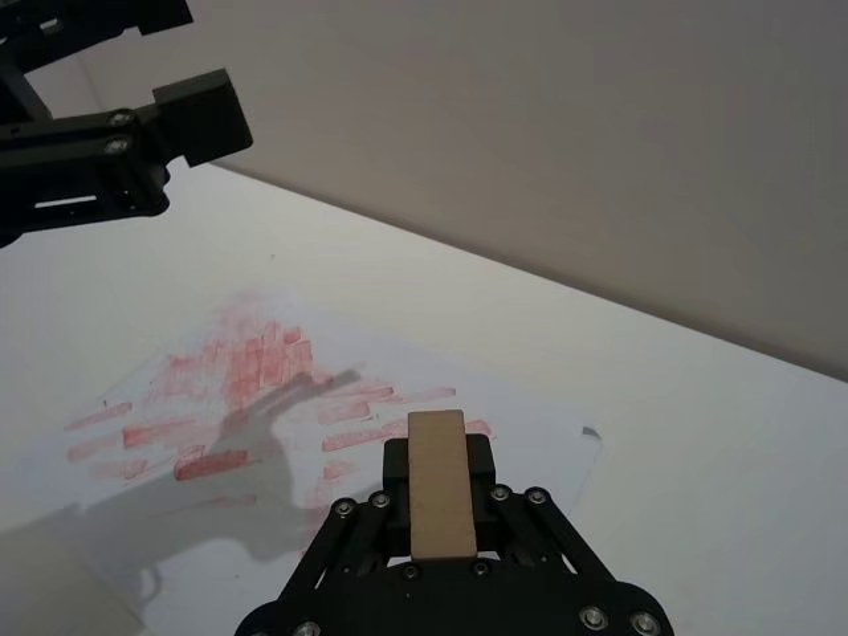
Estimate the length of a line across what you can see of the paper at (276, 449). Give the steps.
Actual size ≈ 25.1 cm
Edges: (58, 529), (479, 375)
Size in the image = √((479 − 58)² + (529 − 375)²) = 448 px
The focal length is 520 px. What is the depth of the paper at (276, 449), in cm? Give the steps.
Distance from the camera = focal length × actual size / size in the image = 520 × 25.1 / 448 = 29.1 cm
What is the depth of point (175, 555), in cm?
26.2
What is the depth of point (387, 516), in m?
0.143
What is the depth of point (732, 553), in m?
0.241
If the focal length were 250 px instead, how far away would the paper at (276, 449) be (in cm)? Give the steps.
Distance from the camera = focal length × actual size / size in the image = 250 × 25.1 / 448 = 14.0 cm
